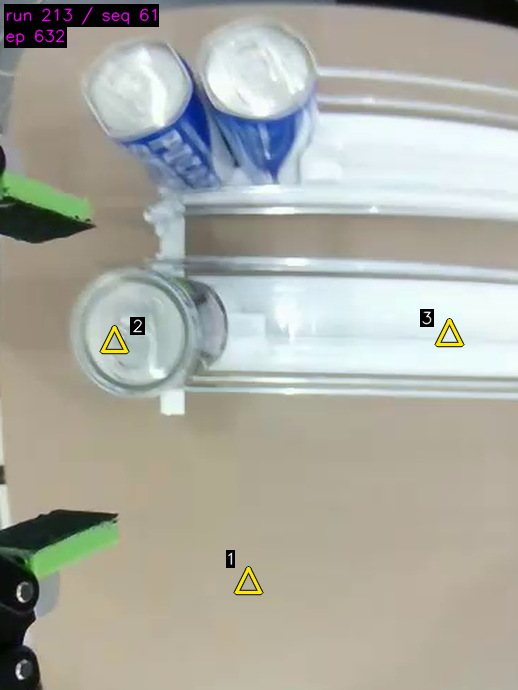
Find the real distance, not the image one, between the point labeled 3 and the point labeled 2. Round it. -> 9 inches
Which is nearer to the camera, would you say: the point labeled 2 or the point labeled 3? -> the point labeled 2
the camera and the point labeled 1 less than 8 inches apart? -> no
